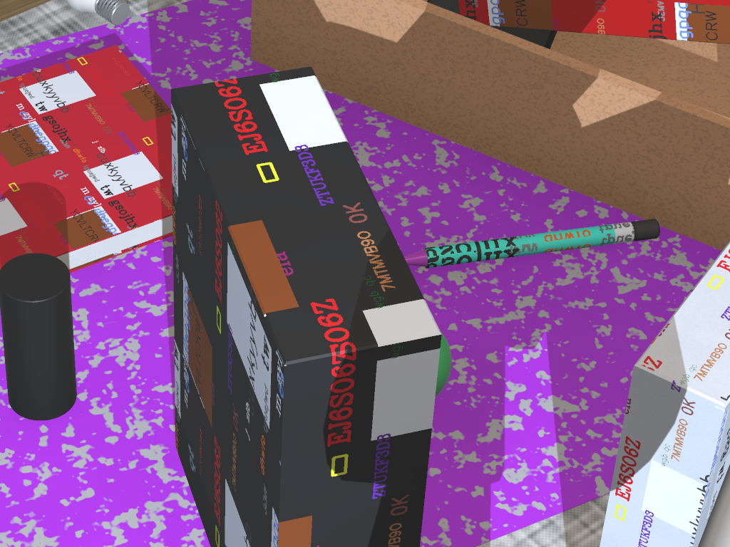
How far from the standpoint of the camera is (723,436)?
0.805 meters

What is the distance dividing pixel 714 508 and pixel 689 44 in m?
0.751

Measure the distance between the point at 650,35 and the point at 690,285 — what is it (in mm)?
146

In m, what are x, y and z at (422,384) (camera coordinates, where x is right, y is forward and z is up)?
(0.020, 0.781, -0.039)

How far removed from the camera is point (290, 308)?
77.1 cm

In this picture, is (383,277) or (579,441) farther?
(579,441)

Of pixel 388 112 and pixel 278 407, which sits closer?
pixel 278 407

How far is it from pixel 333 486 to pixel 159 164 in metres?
0.349

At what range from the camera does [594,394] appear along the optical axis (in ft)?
3.393

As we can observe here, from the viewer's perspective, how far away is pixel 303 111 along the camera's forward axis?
0.849 meters

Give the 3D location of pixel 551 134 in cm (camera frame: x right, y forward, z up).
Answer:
(9.4, 112.3, 7.0)

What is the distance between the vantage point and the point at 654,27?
1.154 m

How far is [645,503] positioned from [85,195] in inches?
14.73

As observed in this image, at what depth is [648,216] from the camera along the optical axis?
44.18 inches

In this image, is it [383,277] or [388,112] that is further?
[388,112]

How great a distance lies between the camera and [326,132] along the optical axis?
2.757 feet

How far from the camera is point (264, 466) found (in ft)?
2.676

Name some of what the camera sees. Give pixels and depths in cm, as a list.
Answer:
- cylinder (38,336): 96.8 cm
- pen (535,243): 109.5 cm
